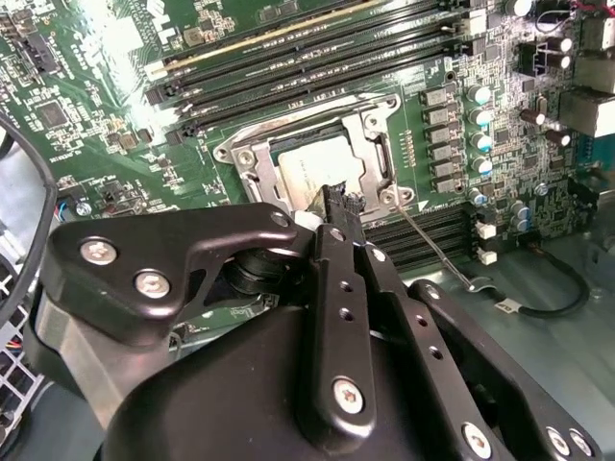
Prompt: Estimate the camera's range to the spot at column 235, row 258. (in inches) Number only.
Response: 4.4

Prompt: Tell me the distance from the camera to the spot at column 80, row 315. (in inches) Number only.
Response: 2.7

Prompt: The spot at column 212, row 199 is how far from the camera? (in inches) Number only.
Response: 8.6

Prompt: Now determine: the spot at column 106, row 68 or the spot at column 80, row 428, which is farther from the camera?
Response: spot at column 80, row 428

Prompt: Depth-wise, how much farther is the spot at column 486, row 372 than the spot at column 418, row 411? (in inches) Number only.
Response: 1.0

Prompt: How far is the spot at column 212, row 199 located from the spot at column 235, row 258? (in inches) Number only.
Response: 4.6

